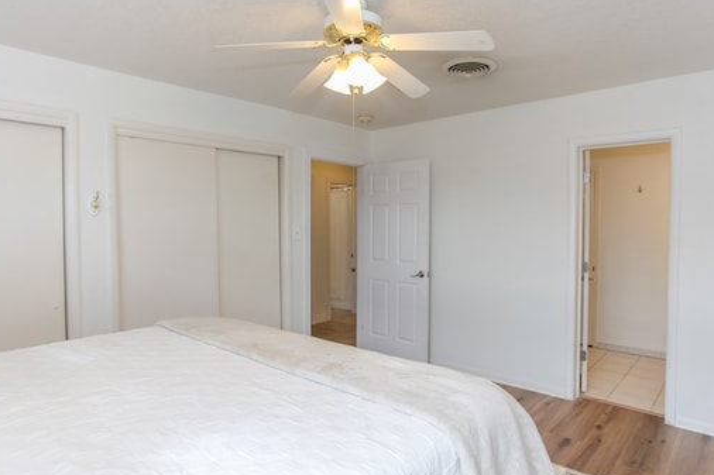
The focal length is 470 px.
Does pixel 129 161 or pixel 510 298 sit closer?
pixel 129 161

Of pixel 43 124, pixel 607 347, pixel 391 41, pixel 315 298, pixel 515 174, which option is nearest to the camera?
pixel 391 41

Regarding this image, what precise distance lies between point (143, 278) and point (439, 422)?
2483 mm

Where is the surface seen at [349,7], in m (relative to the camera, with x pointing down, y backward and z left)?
(-0.75, -1.54, 0.03)

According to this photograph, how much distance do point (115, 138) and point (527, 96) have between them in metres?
2.86

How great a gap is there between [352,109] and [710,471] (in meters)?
3.26

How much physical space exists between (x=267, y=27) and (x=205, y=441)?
1.86m

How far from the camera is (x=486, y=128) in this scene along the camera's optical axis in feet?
12.8

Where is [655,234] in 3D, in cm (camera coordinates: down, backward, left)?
(-3, -467, -293)

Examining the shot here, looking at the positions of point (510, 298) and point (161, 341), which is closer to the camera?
point (161, 341)

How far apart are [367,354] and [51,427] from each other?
1088 mm

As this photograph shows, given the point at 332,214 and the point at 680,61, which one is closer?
the point at 680,61

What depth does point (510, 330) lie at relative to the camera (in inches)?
151

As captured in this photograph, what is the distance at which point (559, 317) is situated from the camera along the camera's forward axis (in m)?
3.57

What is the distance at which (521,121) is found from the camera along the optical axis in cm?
372

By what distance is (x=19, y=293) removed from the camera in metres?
2.58

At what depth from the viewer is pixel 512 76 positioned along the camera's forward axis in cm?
301

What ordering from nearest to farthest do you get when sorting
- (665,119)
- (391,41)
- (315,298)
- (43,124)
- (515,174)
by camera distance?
1. (391,41)
2. (43,124)
3. (665,119)
4. (515,174)
5. (315,298)

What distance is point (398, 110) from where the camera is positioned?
388 centimetres

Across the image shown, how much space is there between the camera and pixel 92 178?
9.24 ft

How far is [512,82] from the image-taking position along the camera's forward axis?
3126 mm

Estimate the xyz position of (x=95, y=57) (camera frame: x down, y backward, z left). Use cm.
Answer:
(-103, -263, 149)

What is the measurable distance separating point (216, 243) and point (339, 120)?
1.60 meters
